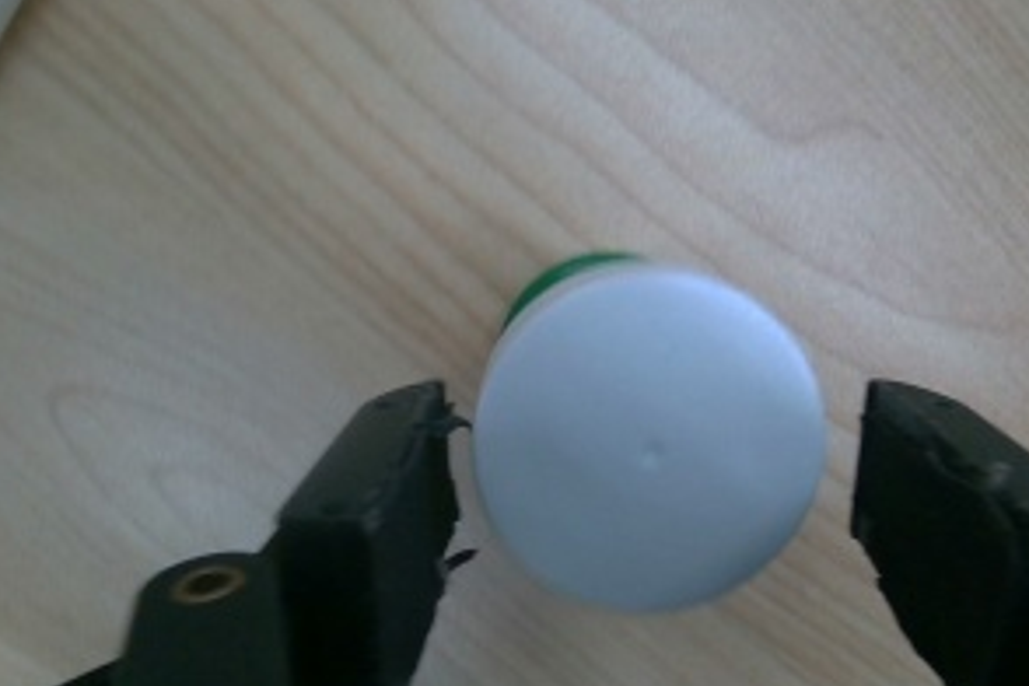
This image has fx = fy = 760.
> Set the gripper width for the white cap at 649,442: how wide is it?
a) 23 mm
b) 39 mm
b
